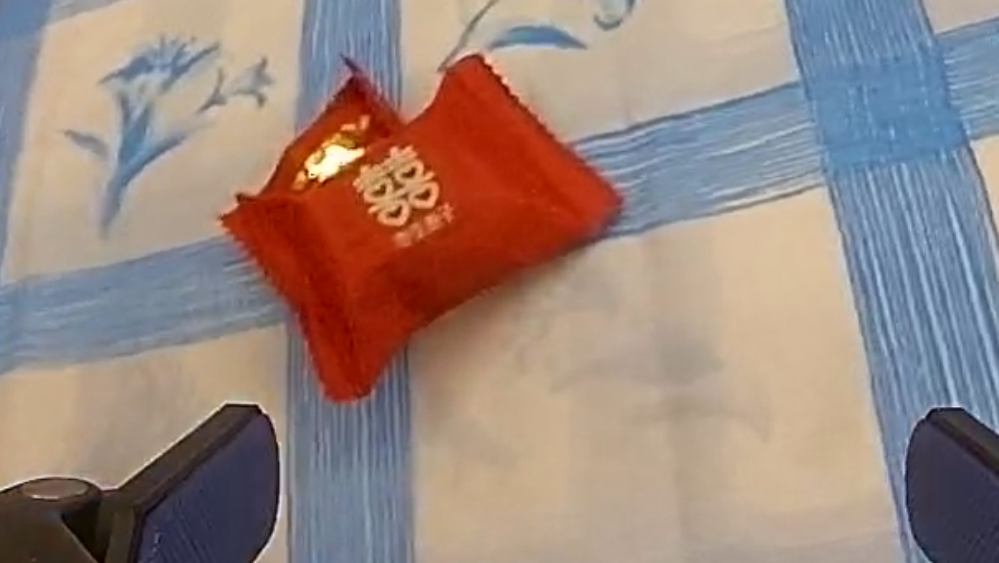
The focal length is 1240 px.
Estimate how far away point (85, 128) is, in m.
0.314
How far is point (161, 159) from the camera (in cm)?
29.8
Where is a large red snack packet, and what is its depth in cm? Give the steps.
Position in the image: (450, 199)
Edges: (276, 291), (531, 116)
Span in the image = √((531 - 276)² + (291 - 116)²) = 309 px
Actual span ≈ 6.2 cm
Depth = focal length · actual span / span in the image = 1240 · 6.2 / 309 = 24.9 cm
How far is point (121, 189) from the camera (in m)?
0.297
